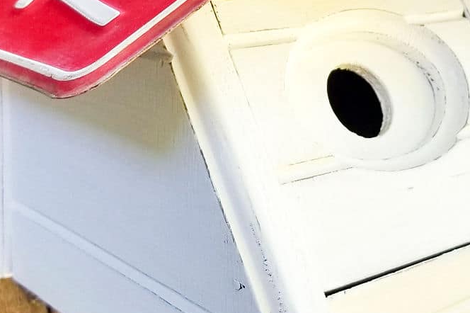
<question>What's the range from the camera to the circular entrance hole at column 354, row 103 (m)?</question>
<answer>0.530 m</answer>
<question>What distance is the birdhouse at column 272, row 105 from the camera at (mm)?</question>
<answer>419 mm</answer>
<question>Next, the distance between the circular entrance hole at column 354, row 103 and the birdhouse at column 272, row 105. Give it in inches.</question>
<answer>4.5 in</answer>
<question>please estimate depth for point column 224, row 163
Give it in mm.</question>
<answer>403 mm</answer>
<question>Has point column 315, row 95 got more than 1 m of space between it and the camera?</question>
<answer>No</answer>
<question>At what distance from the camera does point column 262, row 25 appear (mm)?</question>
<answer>432 mm</answer>
